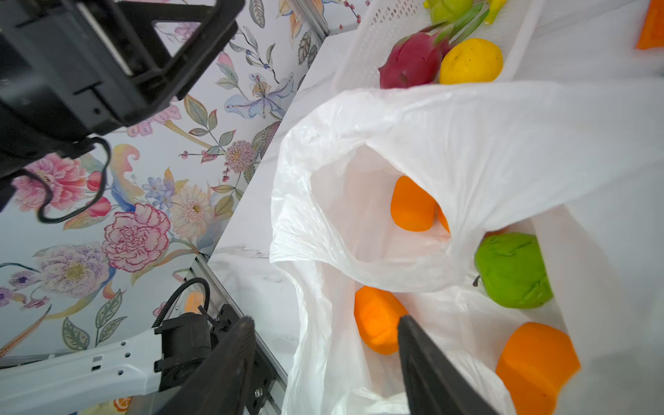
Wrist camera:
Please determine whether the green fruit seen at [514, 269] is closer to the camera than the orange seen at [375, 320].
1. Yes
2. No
1
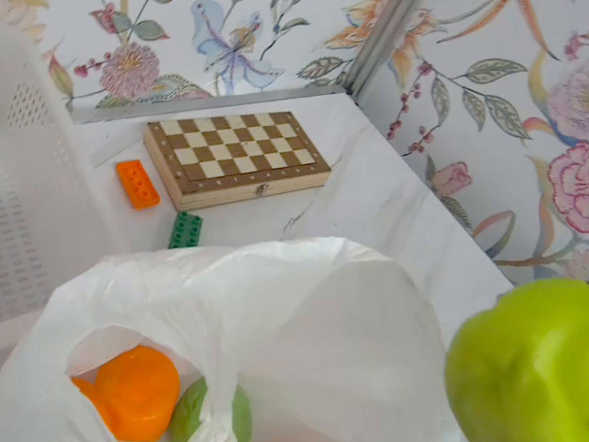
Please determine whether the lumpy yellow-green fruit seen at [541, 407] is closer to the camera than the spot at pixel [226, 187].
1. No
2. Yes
2
